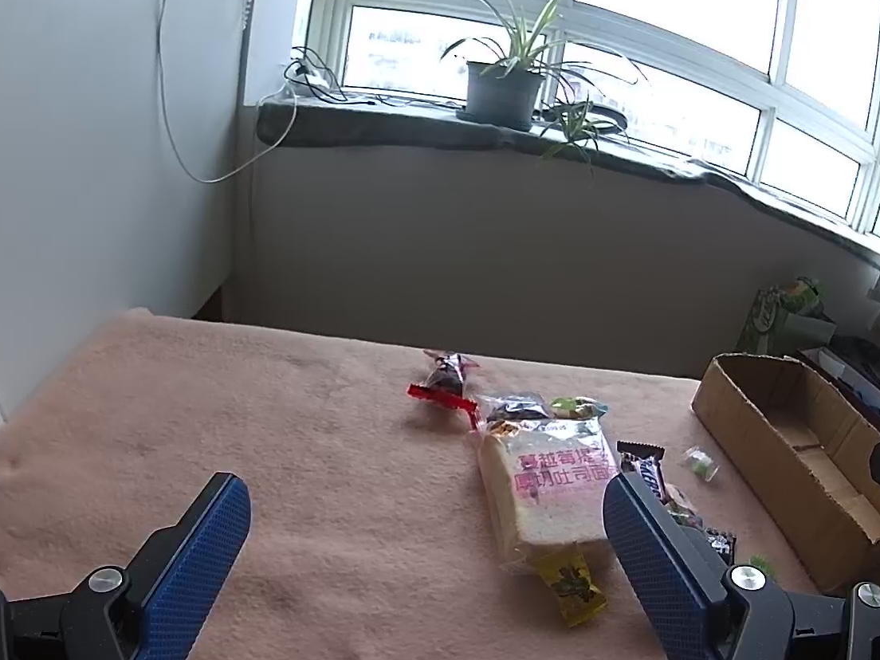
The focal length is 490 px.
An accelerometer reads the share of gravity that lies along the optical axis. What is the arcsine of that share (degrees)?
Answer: 28 degrees.
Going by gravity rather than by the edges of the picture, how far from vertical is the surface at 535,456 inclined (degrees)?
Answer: 80 degrees.
